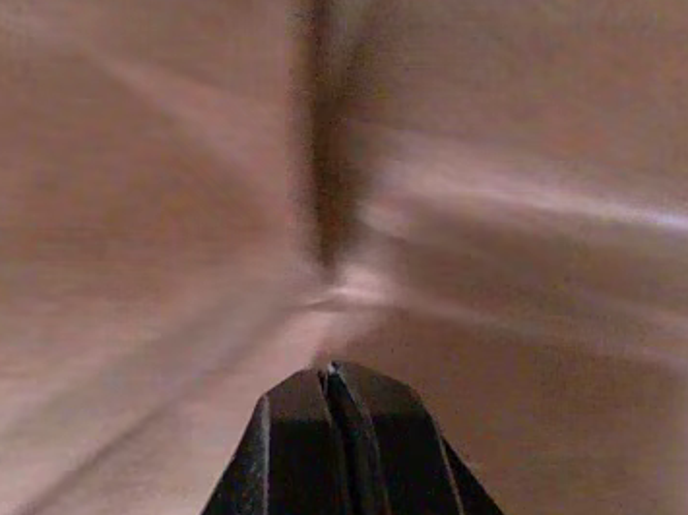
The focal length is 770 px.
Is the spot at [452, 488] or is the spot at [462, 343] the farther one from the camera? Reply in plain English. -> The spot at [462, 343] is deeper.
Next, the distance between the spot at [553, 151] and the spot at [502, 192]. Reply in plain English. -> Close to 0.008 m.
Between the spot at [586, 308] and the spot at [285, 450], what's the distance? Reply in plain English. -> 0.051 m
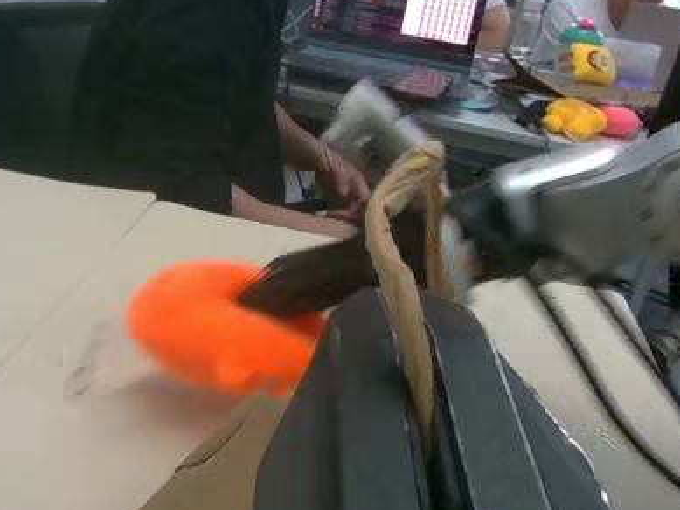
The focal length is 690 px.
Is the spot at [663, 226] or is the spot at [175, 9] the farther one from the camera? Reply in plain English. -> The spot at [175, 9] is deeper.
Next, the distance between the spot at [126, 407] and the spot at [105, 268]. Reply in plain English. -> Close to 0.174 m.
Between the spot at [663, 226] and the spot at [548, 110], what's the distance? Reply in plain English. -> 0.849 m
